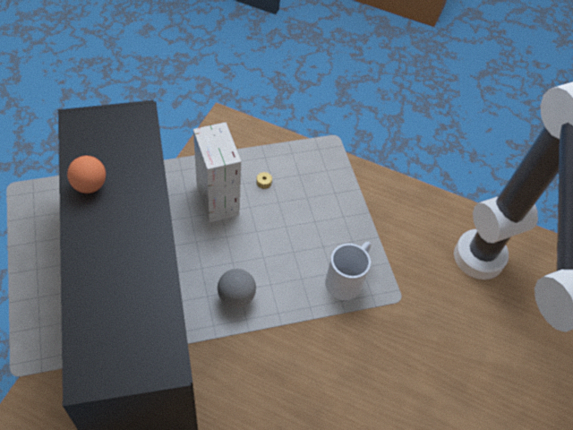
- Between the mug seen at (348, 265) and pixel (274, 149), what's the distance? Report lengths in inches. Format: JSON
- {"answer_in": 12.6}
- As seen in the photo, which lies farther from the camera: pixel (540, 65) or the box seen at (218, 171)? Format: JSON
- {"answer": "pixel (540, 65)"}
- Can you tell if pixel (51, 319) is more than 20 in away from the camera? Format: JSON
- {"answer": true}
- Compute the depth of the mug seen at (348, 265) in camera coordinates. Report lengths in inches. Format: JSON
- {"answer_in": 48.1}
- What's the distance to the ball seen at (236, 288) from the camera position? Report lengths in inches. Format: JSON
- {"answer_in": 44.1}
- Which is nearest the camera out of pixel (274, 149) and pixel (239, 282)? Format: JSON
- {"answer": "pixel (239, 282)"}
